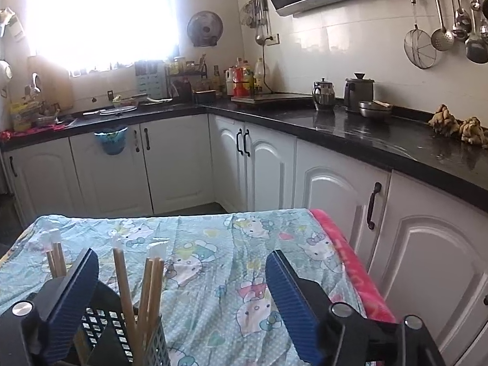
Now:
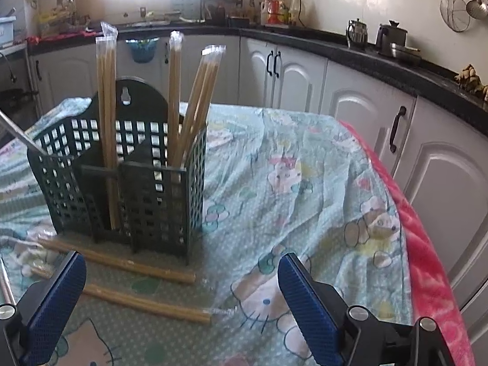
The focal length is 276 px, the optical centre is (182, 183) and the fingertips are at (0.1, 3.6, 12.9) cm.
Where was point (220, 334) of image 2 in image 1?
out of view
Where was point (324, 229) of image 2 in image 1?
out of view
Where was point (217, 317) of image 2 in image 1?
out of view
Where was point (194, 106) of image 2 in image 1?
[146, 296]
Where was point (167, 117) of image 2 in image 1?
[123, 310]
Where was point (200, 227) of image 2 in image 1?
out of view
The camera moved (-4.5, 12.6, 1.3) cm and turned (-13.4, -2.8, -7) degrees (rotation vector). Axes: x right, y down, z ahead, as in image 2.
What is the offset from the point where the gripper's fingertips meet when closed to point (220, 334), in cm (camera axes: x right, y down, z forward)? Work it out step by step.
In image 1: out of view, so can't triangulate
Estimated depth ≈ 20.4 cm
Right of the camera ≈ 3.2 cm
Down from the camera ≈ 12.6 cm
Offset = (right, down, depth) - fingertips = (3.2, 12.6, 20.4) - (0.1, 3.6, 12.9) = (3.1, 9.0, 7.5) cm
Between the fingers? no
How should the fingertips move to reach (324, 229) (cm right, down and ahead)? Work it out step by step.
In image 1: out of view, so can't triangulate
Estimated depth ≈ 28.5 cm
Right of the camera ≈ 16.4 cm
Down from the camera ≈ 5.3 cm
Offset = (right, down, depth) - fingertips = (16.4, 5.3, 28.5) - (0.1, 3.6, 12.9) = (16.3, 1.7, 15.6) cm
Between the fingers? no
